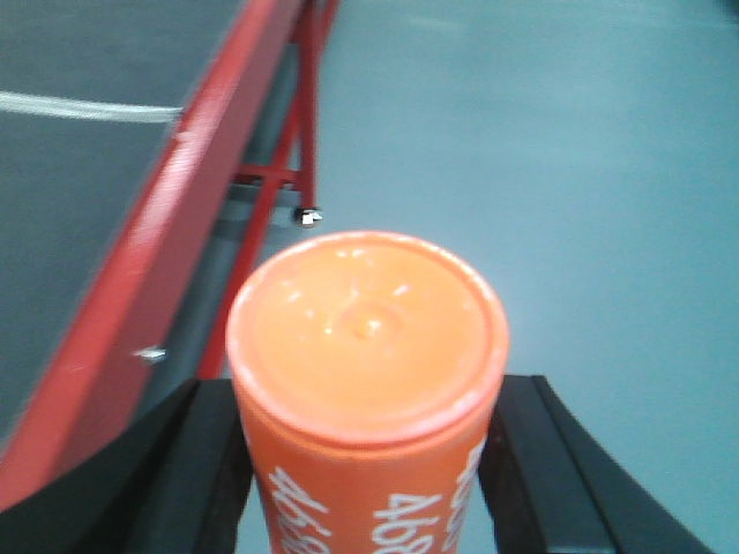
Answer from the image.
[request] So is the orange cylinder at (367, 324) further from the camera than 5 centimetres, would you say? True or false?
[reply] true
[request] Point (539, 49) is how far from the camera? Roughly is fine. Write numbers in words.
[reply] two hundred twenty centimetres
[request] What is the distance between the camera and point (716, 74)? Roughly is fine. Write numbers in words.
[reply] two hundred seventeen centimetres
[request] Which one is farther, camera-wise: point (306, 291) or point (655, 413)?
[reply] point (655, 413)
